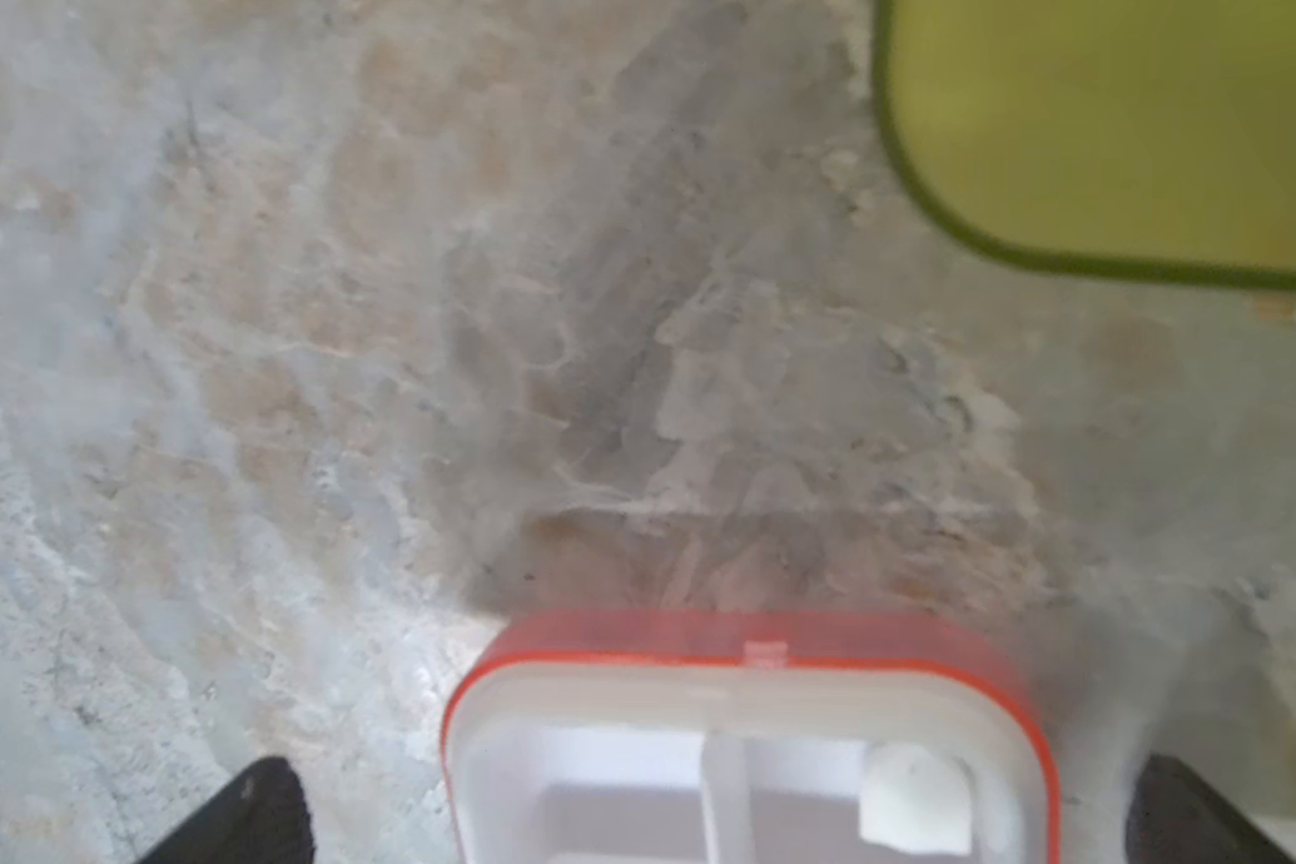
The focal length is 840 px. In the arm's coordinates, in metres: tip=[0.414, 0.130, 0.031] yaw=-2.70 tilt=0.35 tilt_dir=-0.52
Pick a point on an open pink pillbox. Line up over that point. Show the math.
Open pink pillbox: pixel (746, 833)
Spot straight below the gripper: (717, 755)
Gap right in the image ≈ 0.003 m
Gap up in the image ≈ -0.012 m
Image right, in the arm's axes = (cos(yaw), sin(yaw)) = (cos(-2.70), sin(-2.70)) = (-0.904, -0.427)
Image up, in the arm's axes = (-sin(yaw), cos(yaw)) = (0.427, -0.904)
Move = gap right · image right + gap up · image up = 0.003 · (-0.904, -0.427) + (-0.012) · (0.427, -0.904) = (-0.008, 0.010) m
New position = tip + move = (0.414, 0.130) + (-0.008, 0.010) = (0.406, 0.140) m
Length of the move = √((-0.008)² + 0.010²) = 0.013 m
Already lined up (within 0.02 m)? 0.013 < 0.02, so yes
